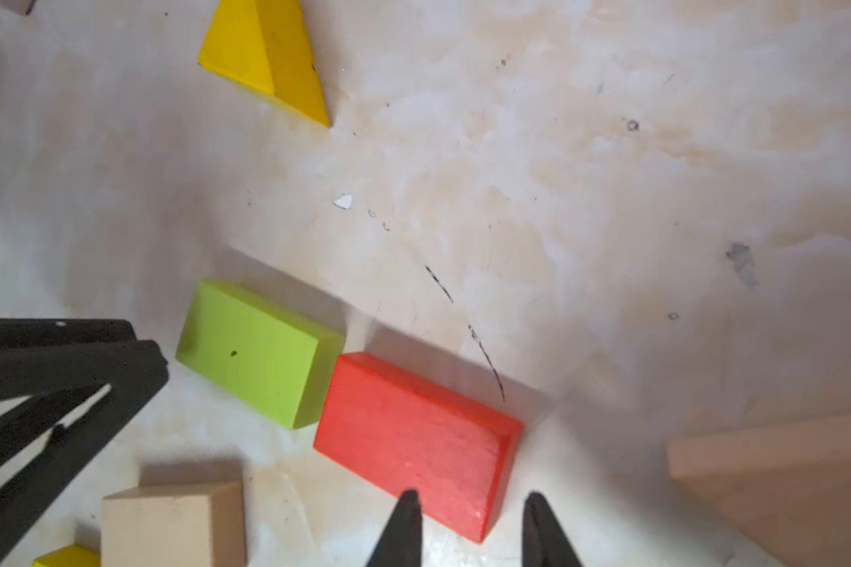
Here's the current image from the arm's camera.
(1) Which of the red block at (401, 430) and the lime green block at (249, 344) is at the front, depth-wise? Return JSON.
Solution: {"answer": "red block"}
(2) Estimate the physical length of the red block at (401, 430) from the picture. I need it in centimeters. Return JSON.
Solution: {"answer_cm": 5.9}
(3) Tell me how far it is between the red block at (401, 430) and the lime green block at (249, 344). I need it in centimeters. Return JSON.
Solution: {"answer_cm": 6.5}
